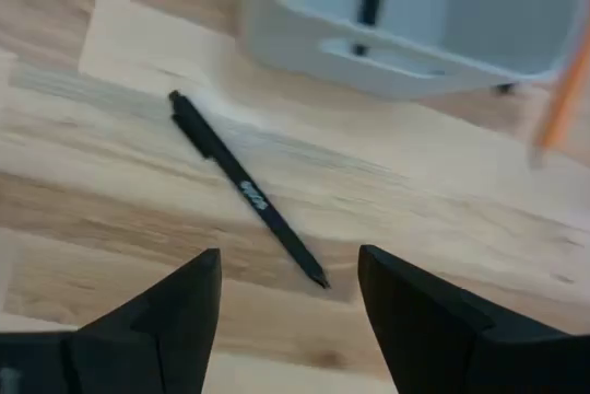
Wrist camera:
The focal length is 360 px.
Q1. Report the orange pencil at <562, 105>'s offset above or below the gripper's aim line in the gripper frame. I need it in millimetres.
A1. up by 34 mm

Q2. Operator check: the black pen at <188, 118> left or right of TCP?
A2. left

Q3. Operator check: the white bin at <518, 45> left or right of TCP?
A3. right

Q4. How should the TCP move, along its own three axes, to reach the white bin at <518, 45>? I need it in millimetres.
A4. right by 112 mm, up by 68 mm, forward by 82 mm

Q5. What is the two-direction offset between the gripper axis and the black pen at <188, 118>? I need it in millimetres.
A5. left by 47 mm, up by 32 mm

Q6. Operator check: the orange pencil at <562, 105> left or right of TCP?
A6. right

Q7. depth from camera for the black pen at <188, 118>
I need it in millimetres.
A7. approximately 189 mm

